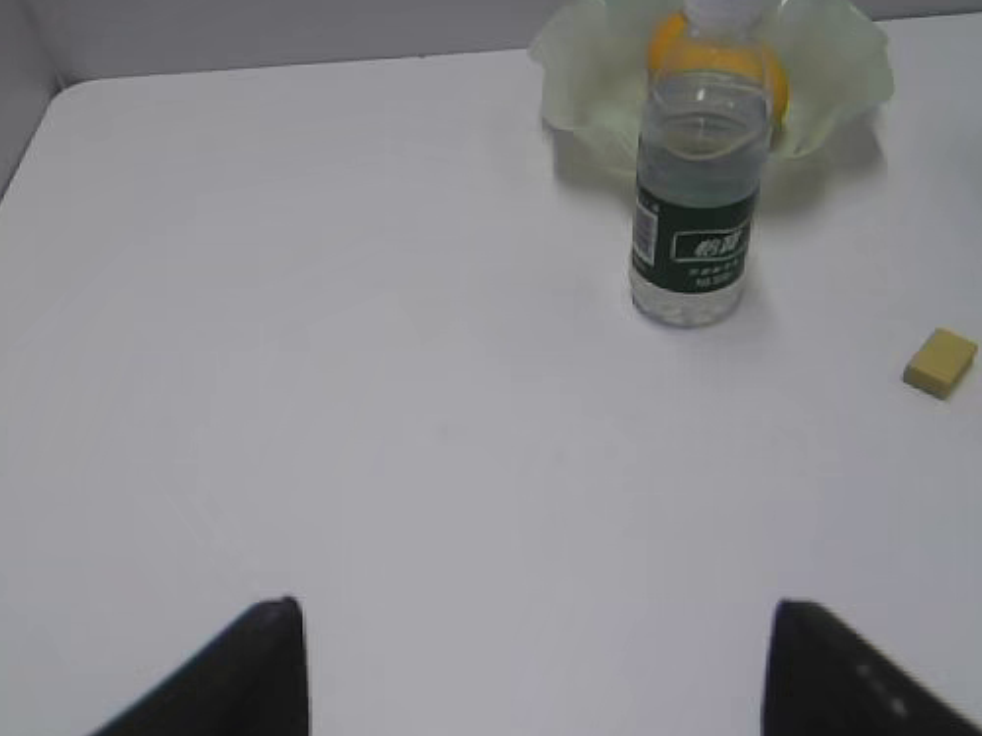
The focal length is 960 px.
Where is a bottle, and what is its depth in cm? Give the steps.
Location: (709, 103)
Edges: (641, 142), (766, 155)
Size in the image = √((766 − 641)² + (155 − 142)²) = 126 px
Actual size ≈ 5.6 cm
Distance = focal length × actual size / size in the image = 960 × 5.6 / 126 = 42.7 cm
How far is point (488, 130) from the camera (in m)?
0.627
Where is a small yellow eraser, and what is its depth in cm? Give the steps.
Location: (935, 368)
Edges: (921, 349), (961, 378)
Size in the image = √((961 − 921)² + (378 − 349)²) = 49 px
Actual size ≈ 2.2 cm
Distance = focal length × actual size / size in the image = 960 × 2.2 / 49 = 43.1 cm
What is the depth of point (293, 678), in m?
0.113
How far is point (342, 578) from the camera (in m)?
0.406
